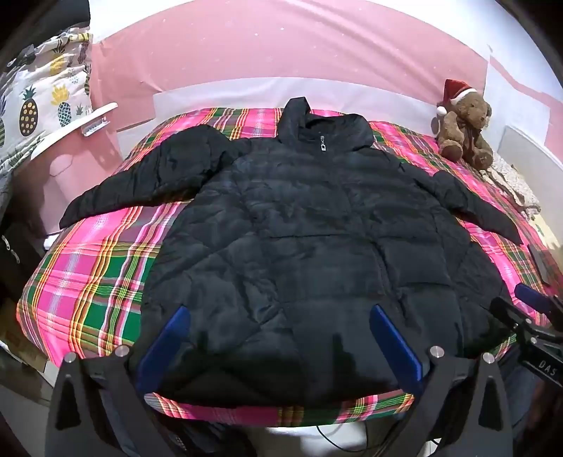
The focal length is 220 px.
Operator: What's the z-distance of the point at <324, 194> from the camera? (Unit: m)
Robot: Around 0.332 m.
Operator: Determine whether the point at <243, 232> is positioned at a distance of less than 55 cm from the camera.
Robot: Yes
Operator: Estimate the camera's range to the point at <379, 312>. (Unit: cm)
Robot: Around 10.1 cm.
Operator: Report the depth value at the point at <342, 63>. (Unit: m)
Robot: It's about 0.644 m away.
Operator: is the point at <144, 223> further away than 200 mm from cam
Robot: Yes
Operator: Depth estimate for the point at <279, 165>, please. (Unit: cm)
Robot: The point at <279, 165> sits about 38.7 cm away.
